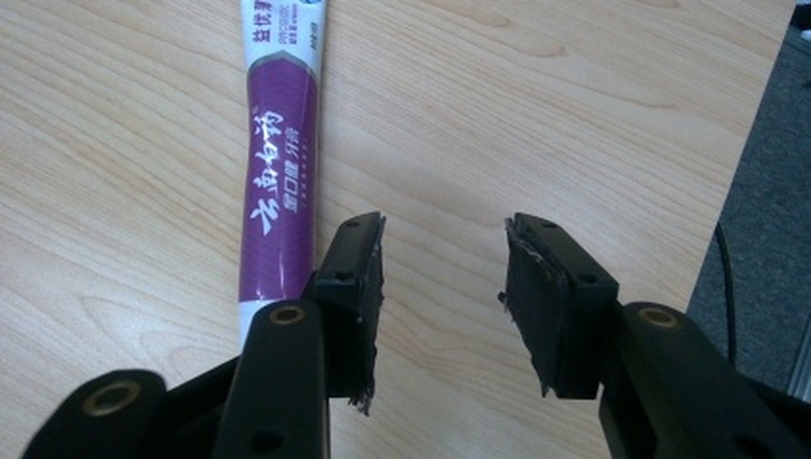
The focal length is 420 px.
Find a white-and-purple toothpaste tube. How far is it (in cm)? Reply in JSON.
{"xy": [282, 23], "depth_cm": 19.5}
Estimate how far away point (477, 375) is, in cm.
18.5
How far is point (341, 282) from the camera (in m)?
0.077
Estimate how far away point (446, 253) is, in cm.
19.6
